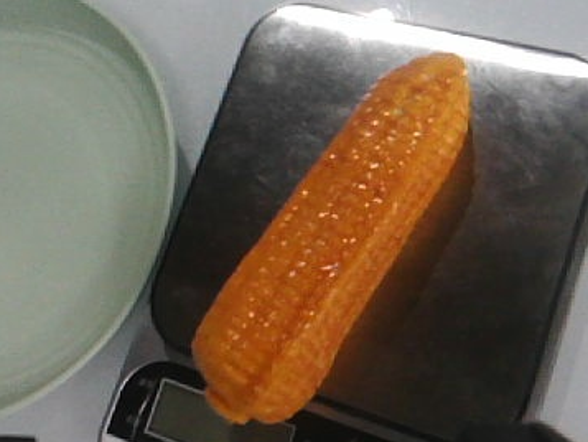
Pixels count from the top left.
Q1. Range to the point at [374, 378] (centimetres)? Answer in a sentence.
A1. The distance between the lens and the point at [374, 378] is 28 cm.

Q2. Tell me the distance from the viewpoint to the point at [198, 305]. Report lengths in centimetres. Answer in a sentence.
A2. The distance between the lens and the point at [198, 305] is 29 cm.

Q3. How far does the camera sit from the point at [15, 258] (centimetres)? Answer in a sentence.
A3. The point at [15, 258] has a depth from the camera of 35 cm.

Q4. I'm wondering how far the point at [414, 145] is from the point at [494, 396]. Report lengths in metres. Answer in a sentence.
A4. Between the point at [494, 396] and the point at [414, 145], the distance is 0.09 m.

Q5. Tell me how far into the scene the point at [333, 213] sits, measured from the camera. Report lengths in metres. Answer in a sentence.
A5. The distance between the lens and the point at [333, 213] is 0.25 m.

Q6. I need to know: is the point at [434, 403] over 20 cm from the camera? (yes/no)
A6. yes

